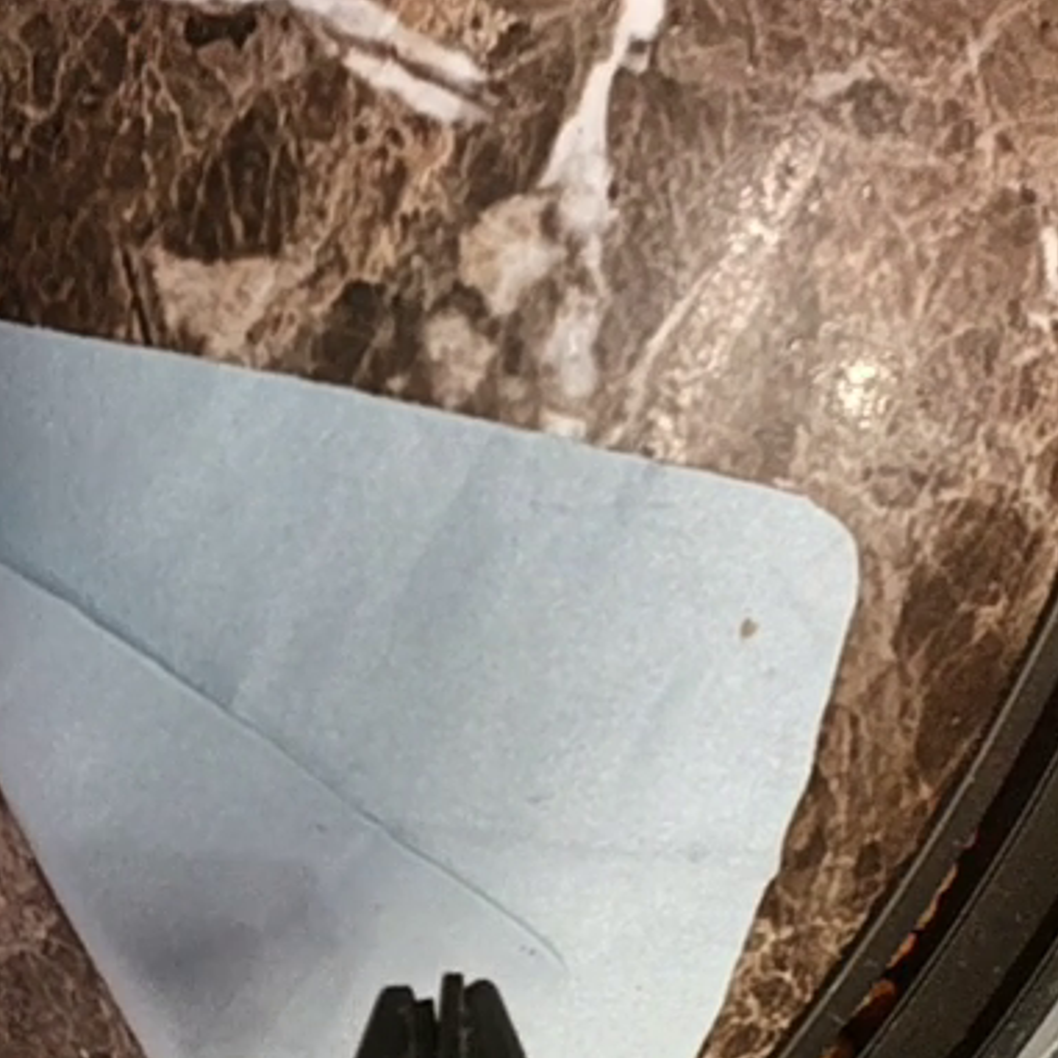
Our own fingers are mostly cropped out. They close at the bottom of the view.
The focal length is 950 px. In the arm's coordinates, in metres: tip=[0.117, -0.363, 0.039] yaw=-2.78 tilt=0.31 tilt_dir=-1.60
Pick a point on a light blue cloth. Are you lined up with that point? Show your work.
Light blue cloth: pixel (359, 692)
Spot straight below the gripper: (413, 897)
Offset right in the picture ≈ -0.006 m
Offset up in the picture ≈ 0.029 m
Picture right, in the arm's axes = (cos(yaw), sin(yaw)) = (cos(-2.78), sin(-2.78)) = (-0.935, -0.354)
Picture up, in the arm's axes = (-sin(yaw), cos(yaw)) = (0.354, -0.935)
Move = offset right × picture right + offset up × picture up = -0.006 × (-0.935, -0.354) + 0.029 × (0.354, -0.935) = (0.016, -0.025) m
Target = tip + move = (0.117, -0.363) + (0.016, -0.025) = (0.133, -0.388) m
Length of the move = √(0.016² + (-0.025)²) = 0.030 m
Lined up (within 0.02 m)? 0.030 ≥ 0.02, so no
